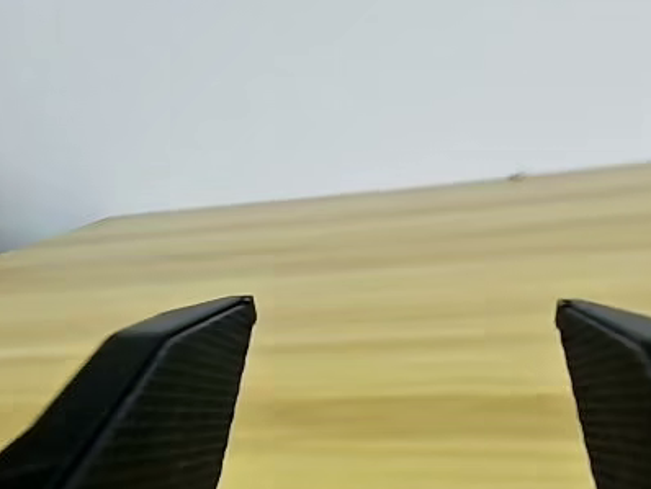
Is point (568, 329) more in the foreground than point (218, 200)?
Answer: yes
What depth does the camera see point (583, 339) at (mm)? Number only.
Answer: 82
how far point (31, 195) from point (583, 339)
Give it in mm. Number only.
Answer: 945
Compute the norm of the vector from point (568, 329) to point (218, 200). Give it in mm. Number only.
Answer: 730
